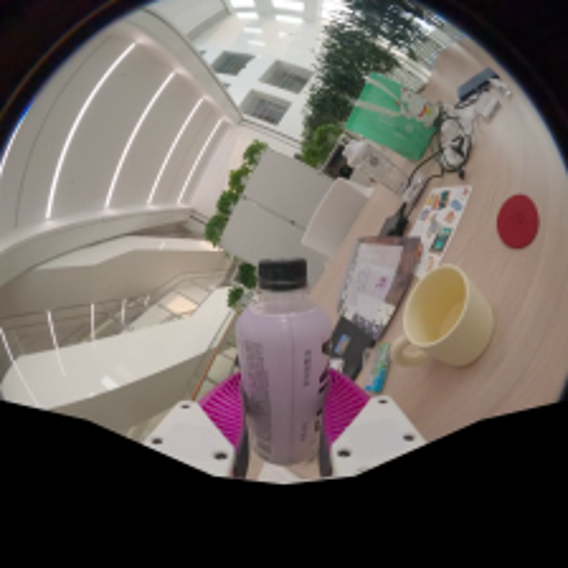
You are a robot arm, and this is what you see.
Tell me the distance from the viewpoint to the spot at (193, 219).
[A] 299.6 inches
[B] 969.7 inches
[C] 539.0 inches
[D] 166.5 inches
A
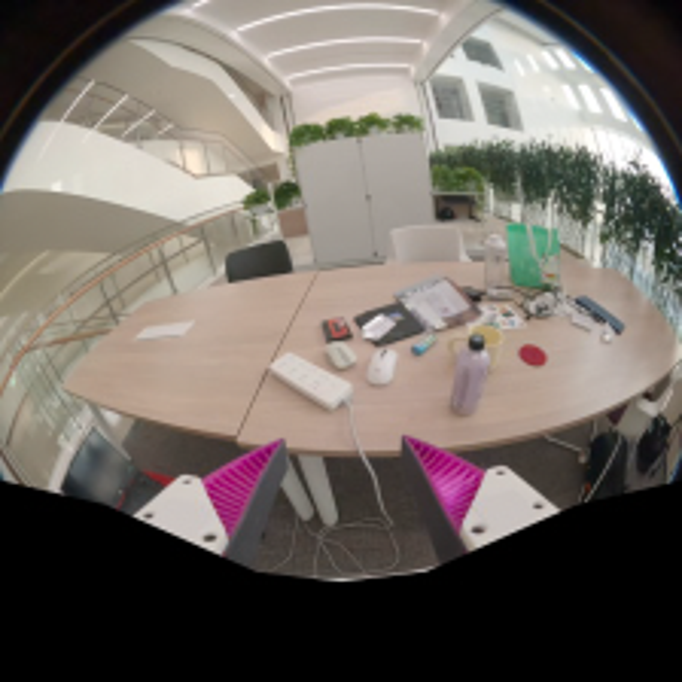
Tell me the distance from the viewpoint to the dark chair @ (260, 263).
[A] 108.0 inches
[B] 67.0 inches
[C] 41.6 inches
B
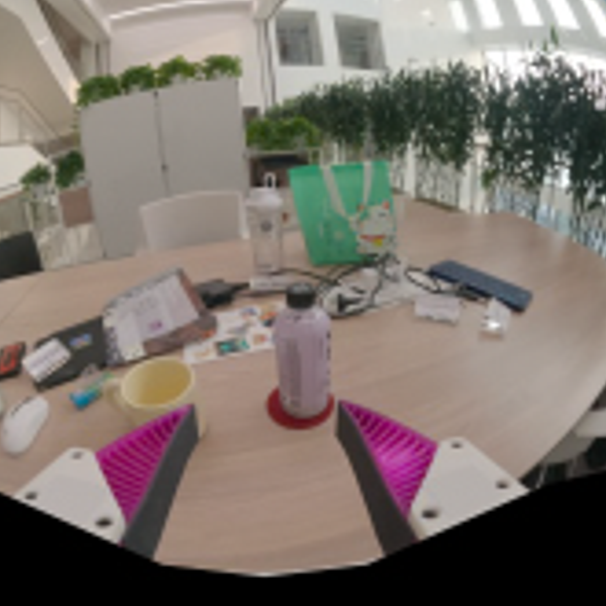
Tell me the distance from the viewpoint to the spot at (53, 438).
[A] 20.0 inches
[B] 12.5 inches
B
